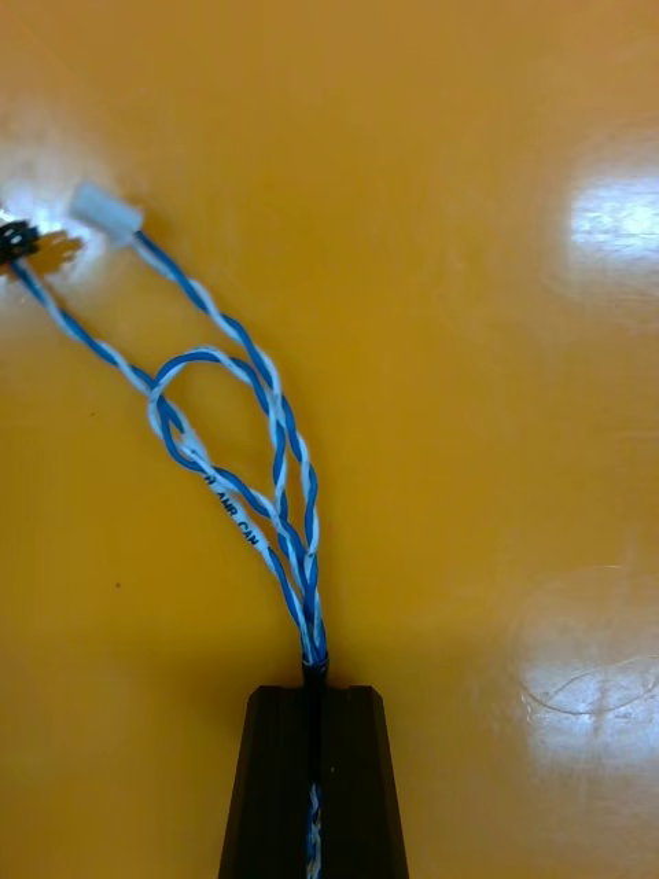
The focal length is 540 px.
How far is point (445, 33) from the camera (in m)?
0.079
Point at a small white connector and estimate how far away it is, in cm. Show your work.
Position in the image: (120, 221)
Opposite edges: (73, 196), (135, 232)
Size in the image = √((135 − 73)² + (232 − 196)²) = 72 px
Actual size ≈ 1.1 cm
Distance from the camera = focal length × actual size ÷ size in the image = 540 × 1.1 ÷ 72 = 8.2 cm
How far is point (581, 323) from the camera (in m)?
0.089
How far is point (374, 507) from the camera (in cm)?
9.5
